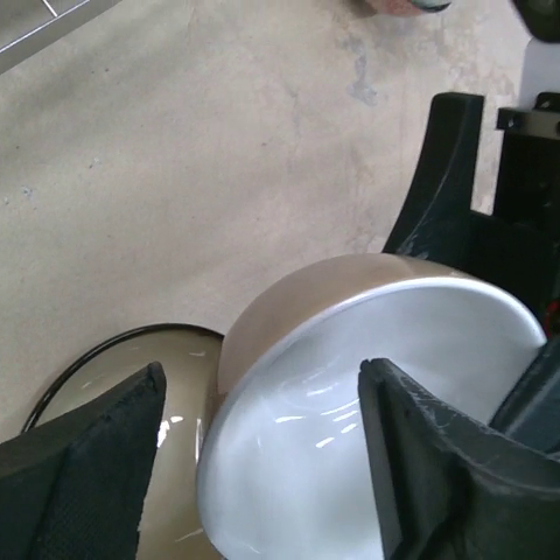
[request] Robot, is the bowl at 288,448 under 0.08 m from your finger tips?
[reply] yes
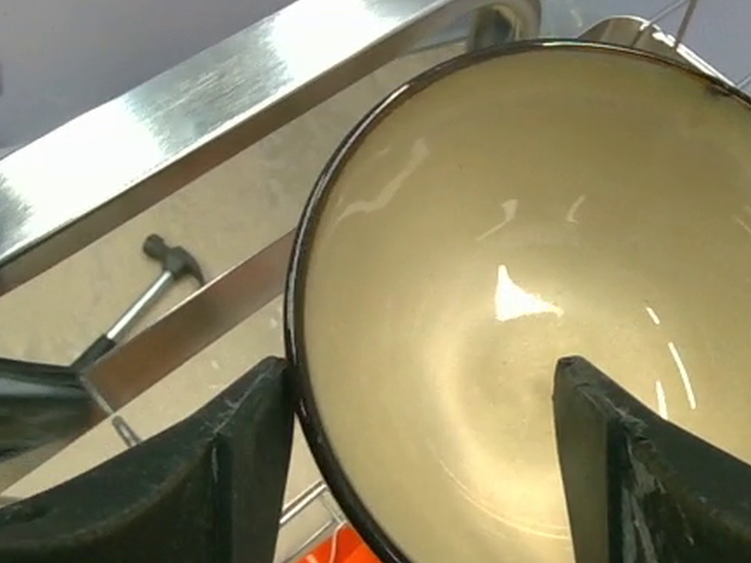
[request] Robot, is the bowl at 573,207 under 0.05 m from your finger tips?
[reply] no
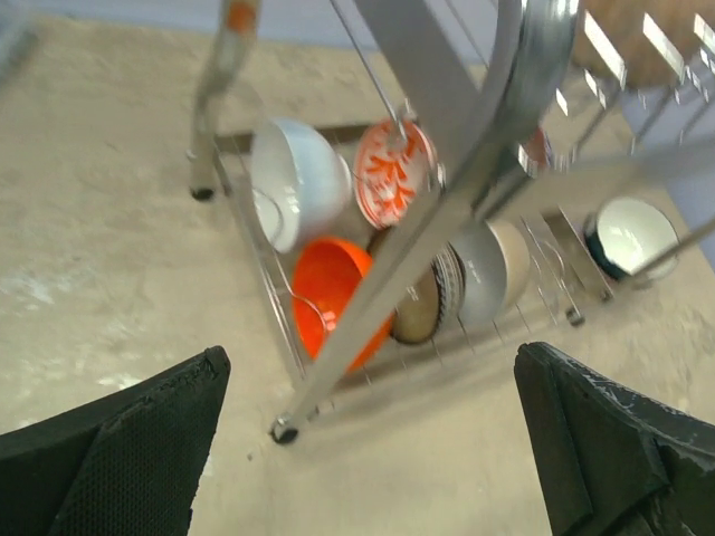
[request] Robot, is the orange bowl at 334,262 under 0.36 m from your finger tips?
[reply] yes
